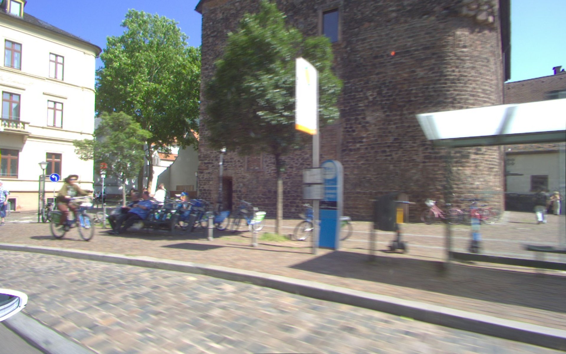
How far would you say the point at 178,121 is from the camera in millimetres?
40006

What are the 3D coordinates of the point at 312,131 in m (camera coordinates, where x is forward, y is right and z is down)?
(6.05, 0.61, -1.02)

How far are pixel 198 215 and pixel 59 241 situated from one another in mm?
3895

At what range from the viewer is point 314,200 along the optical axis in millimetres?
6131

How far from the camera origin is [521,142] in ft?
16.4

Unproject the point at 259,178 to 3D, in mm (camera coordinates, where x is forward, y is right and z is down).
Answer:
(18227, -1511, -232)

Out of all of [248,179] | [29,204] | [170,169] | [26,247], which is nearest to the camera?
[26,247]

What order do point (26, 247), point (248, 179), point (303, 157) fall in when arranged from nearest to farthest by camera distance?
point (26, 247) < point (303, 157) < point (248, 179)

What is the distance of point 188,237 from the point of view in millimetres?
8395

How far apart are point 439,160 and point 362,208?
4291 mm

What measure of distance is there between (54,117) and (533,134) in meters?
30.5

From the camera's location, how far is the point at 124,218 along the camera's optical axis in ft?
29.7

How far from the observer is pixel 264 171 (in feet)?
59.2

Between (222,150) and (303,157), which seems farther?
(303,157)

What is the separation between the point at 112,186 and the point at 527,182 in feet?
180

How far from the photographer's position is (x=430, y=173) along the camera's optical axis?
1402cm

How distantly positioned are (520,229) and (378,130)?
7.35 meters

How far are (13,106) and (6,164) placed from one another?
431 cm

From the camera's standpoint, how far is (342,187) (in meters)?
6.98

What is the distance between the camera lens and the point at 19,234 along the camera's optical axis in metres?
8.30

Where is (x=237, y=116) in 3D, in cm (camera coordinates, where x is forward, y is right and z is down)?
(918, -146, -202)

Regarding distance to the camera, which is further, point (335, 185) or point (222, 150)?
point (222, 150)
